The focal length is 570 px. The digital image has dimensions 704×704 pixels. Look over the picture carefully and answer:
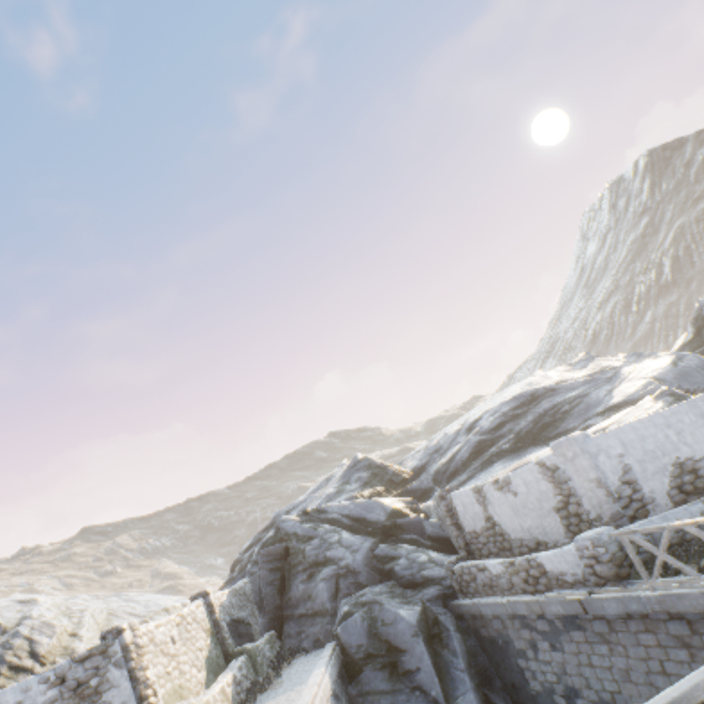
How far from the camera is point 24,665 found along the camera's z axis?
16.3 meters

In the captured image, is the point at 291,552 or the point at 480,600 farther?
the point at 291,552

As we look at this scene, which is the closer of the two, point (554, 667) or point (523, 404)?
point (554, 667)

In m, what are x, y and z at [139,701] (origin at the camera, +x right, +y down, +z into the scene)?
(-4.69, 7.75, 11.56)

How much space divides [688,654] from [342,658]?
1010 cm

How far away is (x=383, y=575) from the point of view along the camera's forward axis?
19.7 m

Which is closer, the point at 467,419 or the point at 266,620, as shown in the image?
the point at 266,620

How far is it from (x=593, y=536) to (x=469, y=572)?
215 inches

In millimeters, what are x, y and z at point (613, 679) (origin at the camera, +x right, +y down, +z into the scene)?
(5481, 7154, 12902)

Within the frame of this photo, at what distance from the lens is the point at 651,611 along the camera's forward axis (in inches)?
459

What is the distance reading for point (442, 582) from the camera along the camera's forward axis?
18651mm

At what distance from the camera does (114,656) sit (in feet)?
38.5

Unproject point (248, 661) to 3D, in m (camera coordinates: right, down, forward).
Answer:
(-3.23, 9.61, 16.73)

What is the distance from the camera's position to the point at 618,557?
12829 millimetres

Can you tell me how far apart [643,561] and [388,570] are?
8760mm

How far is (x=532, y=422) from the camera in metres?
29.0

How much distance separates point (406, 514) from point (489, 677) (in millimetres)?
6927

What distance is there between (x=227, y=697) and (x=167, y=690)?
189 centimetres

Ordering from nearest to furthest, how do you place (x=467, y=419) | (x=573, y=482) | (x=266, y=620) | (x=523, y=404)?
(x=573, y=482), (x=266, y=620), (x=523, y=404), (x=467, y=419)

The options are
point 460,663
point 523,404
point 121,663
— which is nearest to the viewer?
point 121,663

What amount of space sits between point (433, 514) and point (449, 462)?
737 centimetres

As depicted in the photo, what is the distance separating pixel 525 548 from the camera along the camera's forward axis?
648 inches

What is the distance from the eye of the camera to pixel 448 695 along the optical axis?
53.3 feet
